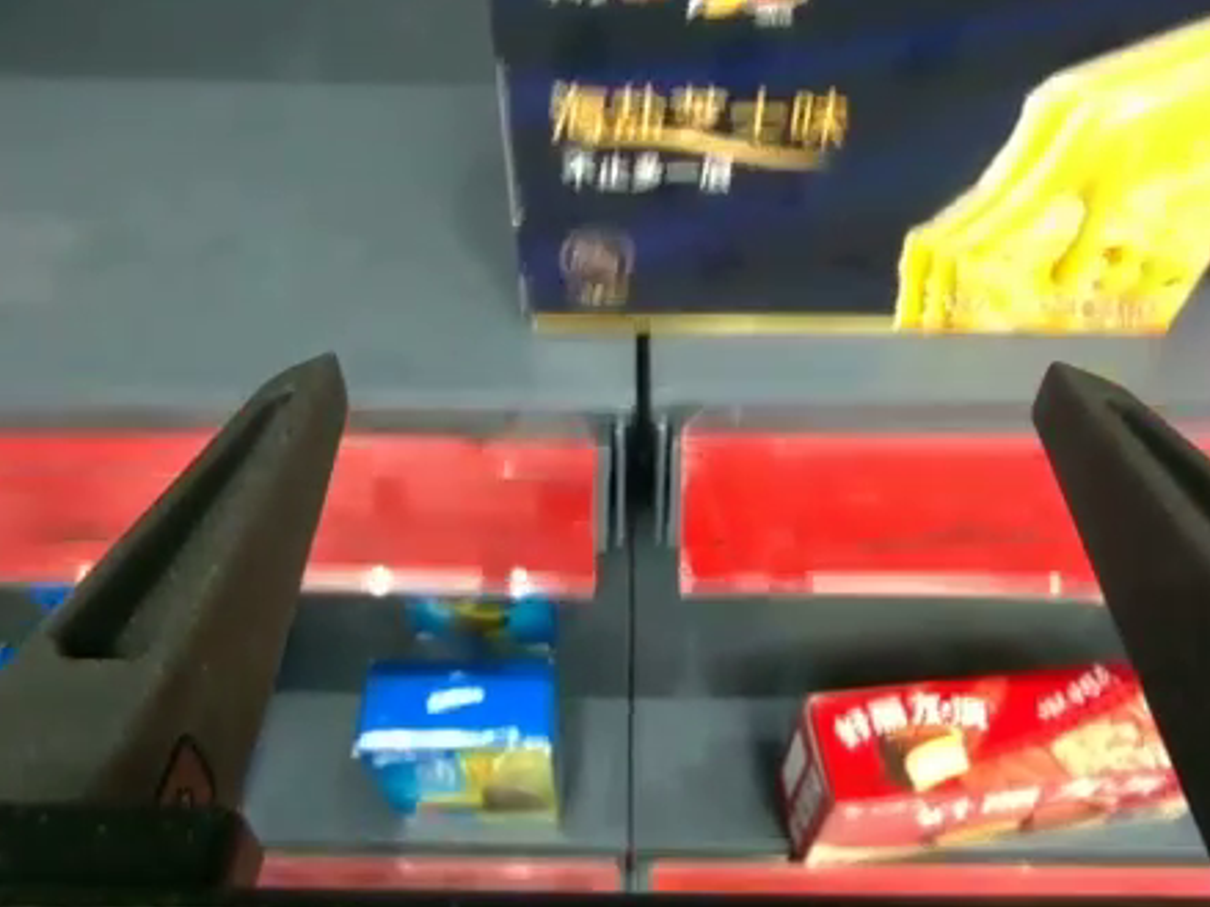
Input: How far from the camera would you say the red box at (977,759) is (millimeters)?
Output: 443 millimeters
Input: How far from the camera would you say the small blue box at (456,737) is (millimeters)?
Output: 438 millimeters
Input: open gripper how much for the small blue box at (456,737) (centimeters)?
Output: 9.7 centimeters
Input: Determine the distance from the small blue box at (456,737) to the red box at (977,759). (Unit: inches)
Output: 10.1 inches
